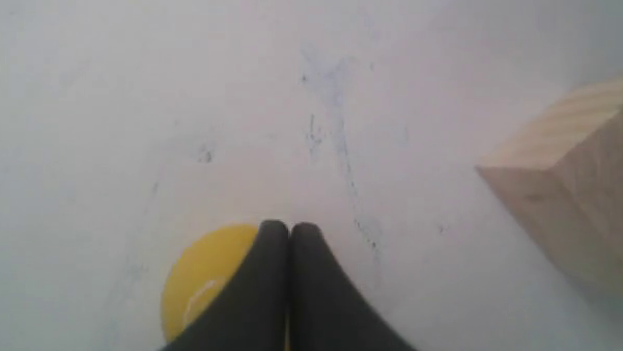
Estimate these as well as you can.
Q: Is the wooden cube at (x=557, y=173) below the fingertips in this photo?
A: No.
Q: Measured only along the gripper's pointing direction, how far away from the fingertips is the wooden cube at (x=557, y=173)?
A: 4.6 centimetres.
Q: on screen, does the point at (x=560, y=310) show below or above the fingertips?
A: Below.
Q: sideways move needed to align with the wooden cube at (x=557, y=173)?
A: 8.6 centimetres to the right.
